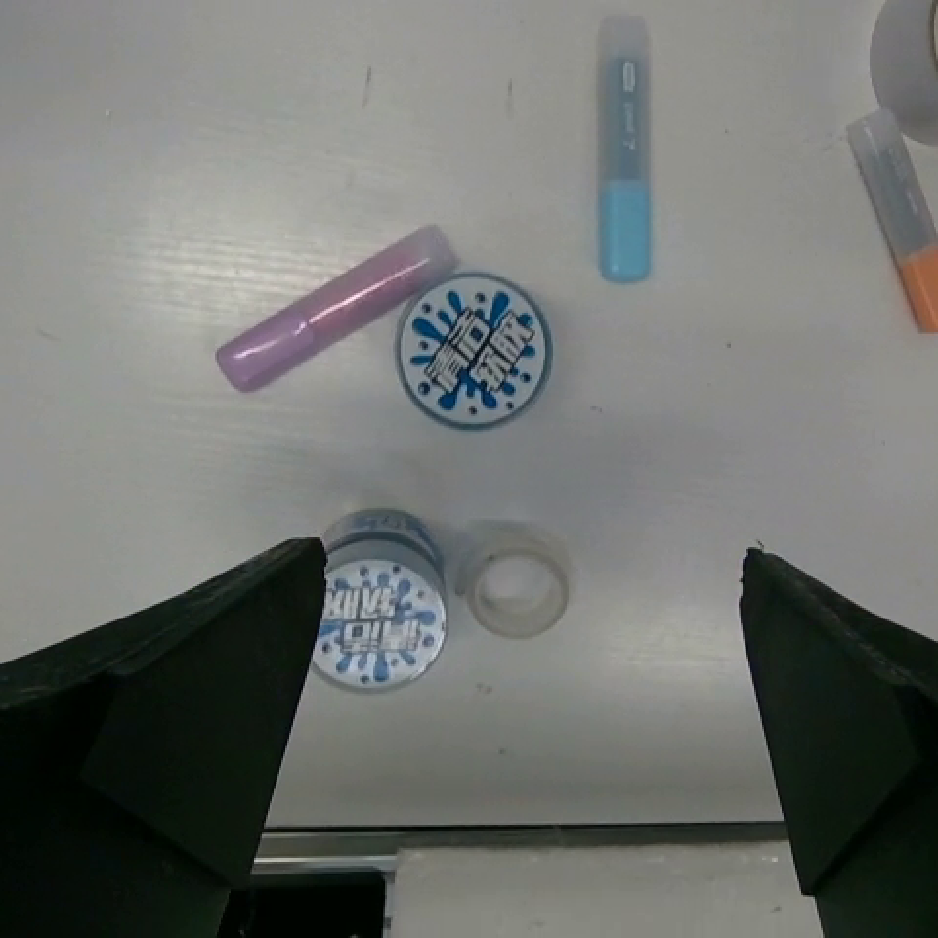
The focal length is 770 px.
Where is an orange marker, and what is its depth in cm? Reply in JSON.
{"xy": [878, 145], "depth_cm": 38.2}
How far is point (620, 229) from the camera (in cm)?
36.1
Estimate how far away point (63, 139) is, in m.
0.325
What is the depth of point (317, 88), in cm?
33.9
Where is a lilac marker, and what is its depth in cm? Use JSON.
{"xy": [423, 258], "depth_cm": 35.5}
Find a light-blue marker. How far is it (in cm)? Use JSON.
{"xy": [622, 38], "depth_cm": 35.3}
